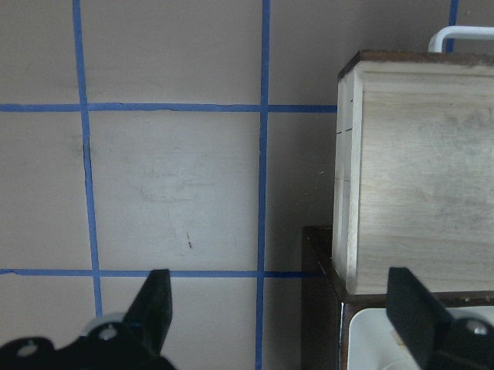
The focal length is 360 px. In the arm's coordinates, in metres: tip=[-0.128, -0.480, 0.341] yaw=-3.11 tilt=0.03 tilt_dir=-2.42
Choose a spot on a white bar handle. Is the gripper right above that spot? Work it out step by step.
White bar handle: at (468, 32)
Going straight down, the gripper lands at: (260, 166)
Gap right in the picture ≈ 0.196 m
Gap up in the picture ≈ 0.143 m
Picture right, in the arm's axes = (cos(yaw), sin(yaw)) = (cos(-3.11), sin(-3.11)) = (-1.000, -0.032)
Picture up, in the arm's axes = (-sin(yaw), cos(yaw)) = (0.032, -1.000)
Move = gap right × picture right + gap up × picture up = 0.196 × (-1.000, -0.032) + 0.143 × (0.032, -1.000) = (-0.191, -0.149) m
New position = tip + move = (-0.128, -0.480) + (-0.191, -0.149) = (-0.319, -0.629) m
Distance to move = √((-0.191)² + (-0.149)²) = 0.242 m
Lined up (within 0.02 m)? 0.242 ≥ 0.02, so no
